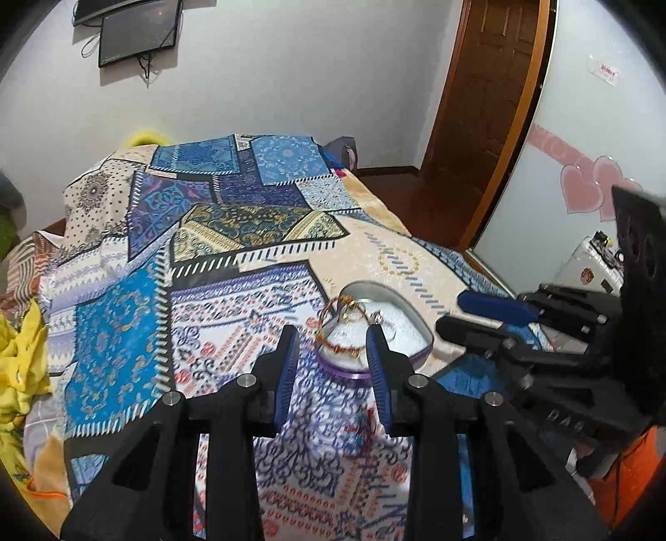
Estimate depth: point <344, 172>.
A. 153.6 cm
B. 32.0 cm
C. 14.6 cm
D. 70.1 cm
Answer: D
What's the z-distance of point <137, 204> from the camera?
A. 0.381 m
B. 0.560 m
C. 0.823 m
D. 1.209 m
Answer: A
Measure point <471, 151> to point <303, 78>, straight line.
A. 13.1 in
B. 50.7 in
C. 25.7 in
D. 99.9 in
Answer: B
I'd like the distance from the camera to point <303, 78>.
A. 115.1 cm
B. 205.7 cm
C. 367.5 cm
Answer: A
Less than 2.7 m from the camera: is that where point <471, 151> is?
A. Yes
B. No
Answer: A
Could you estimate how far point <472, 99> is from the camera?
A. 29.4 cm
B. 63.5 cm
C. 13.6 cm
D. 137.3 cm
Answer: D
